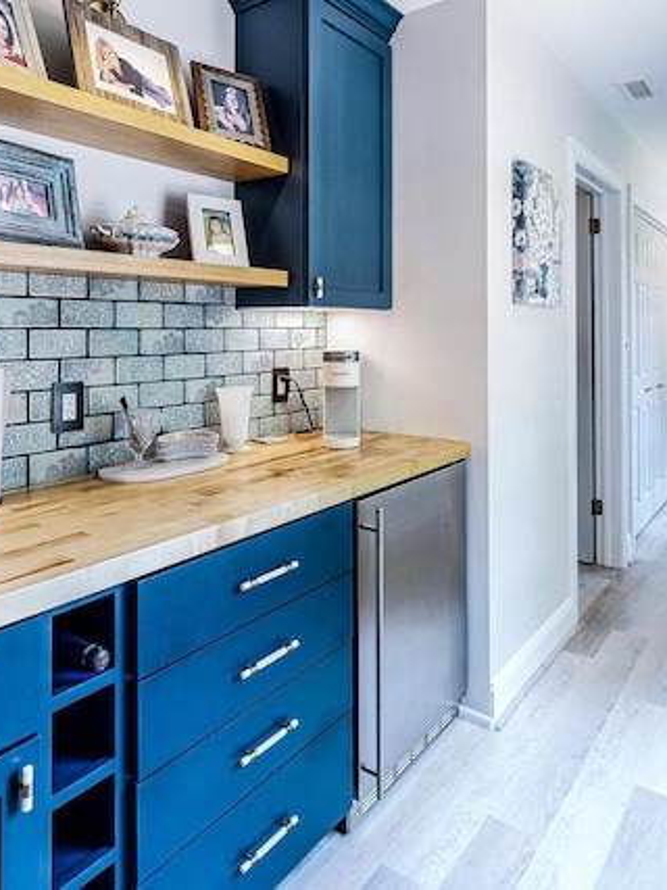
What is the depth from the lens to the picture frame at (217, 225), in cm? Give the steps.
Edges: (217, 196), (218, 264)
True size across the view: about 20.2 cm
Size in pixels = sqrt((218 - 217)^2 + (264 - 196)^2) = 68 px
Focal length: about 690 px
Distance from the camera = focal length * true size / size in pixels = 690 * 20.2 / 68 = 205.0 cm
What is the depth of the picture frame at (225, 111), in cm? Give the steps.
Edges: (193, 61), (268, 150)
True size across the view: about 33.8 cm
Size in pixels = sqrt((268 - 193)^2 + (150 - 61)^2) = 116 px
Distance from the camera = focal length * true size / size in pixels = 690 * 33.8 / 116 = 201.1 cm
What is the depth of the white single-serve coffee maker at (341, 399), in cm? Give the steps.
Edges: (340, 349), (341, 449)
True size across the view: about 32.6 cm
Size in pixels = sqrt((341 - 340)^2 + (449 - 349)^2) = 100 px
Distance from the camera = focal length * true size / size in pixels = 690 * 32.6 / 100 = 224.9 cm
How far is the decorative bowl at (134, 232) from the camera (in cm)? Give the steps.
Edges: (90, 226), (178, 245)
True size across the view: about 22.4 cm
Size in pixels = sqrt((178 - 90)^2 + (245 - 226)^2) = 90 px
Distance from the camera = focal length * true size / size in pixels = 690 * 22.4 / 90 = 171.7 cm
